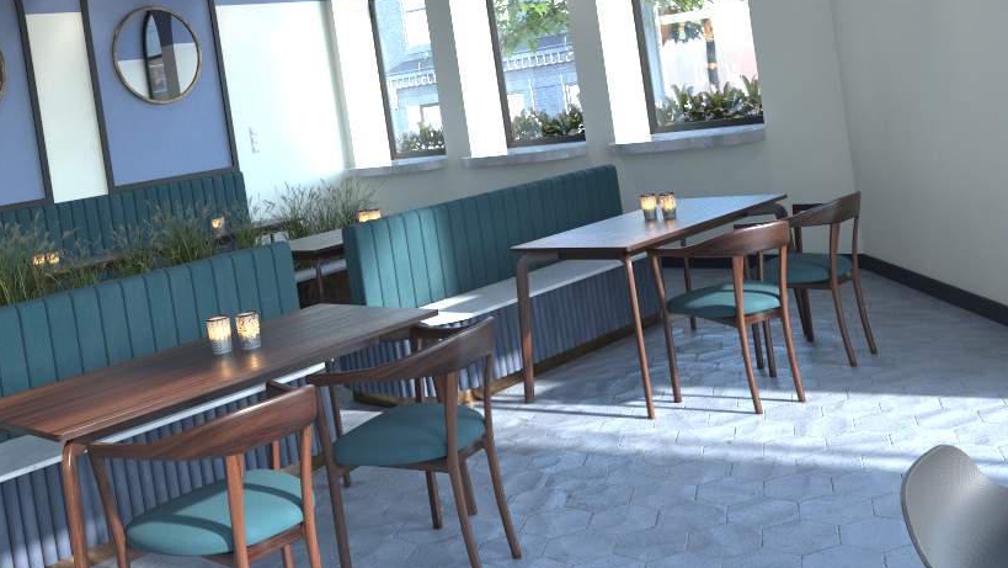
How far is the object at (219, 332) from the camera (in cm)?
373.0
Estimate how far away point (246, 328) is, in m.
3.69
